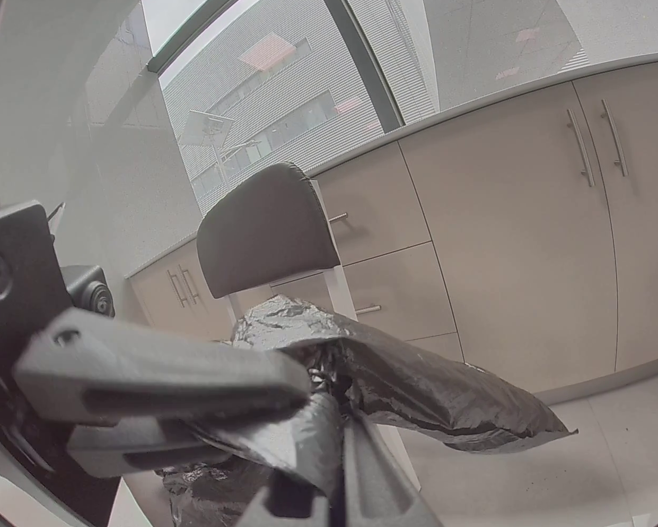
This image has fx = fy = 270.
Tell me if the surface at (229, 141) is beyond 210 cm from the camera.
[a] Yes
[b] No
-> [b]
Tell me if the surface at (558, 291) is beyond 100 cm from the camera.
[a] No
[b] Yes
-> [a]
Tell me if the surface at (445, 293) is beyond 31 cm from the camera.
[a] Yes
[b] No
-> [a]
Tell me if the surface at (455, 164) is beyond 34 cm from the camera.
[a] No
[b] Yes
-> [b]
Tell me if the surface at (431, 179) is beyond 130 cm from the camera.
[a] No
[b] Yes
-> [a]
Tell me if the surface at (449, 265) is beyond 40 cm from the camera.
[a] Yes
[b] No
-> [a]
